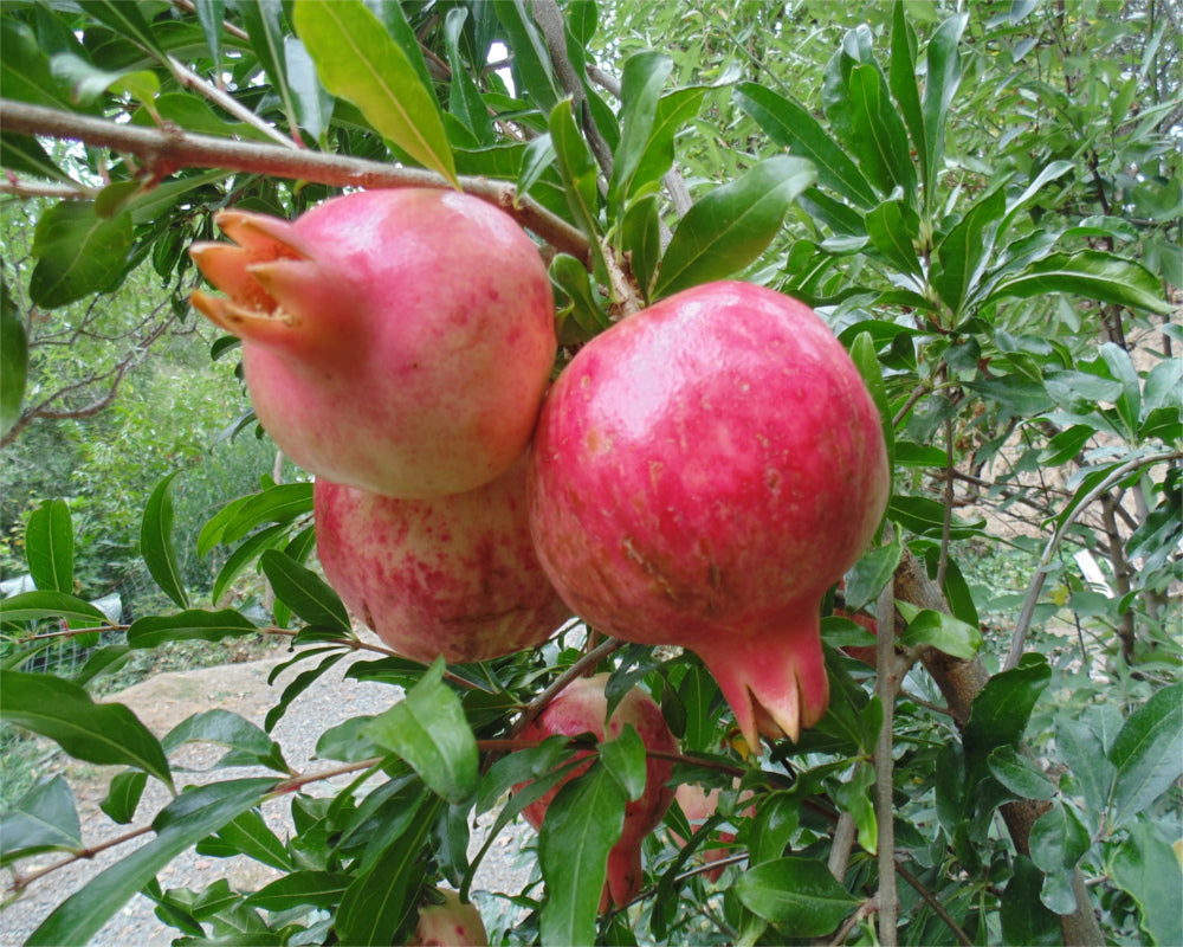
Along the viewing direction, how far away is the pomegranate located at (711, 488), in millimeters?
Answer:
About 239 millimeters
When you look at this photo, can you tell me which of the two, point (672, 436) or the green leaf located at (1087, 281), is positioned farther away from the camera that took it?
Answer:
The green leaf located at (1087, 281)
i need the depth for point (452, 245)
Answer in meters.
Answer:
About 0.251 meters
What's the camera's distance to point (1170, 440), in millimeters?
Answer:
About 440 millimeters
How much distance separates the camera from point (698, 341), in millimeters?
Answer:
About 249 millimeters
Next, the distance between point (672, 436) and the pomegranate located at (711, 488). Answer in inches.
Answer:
About 0.6 inches
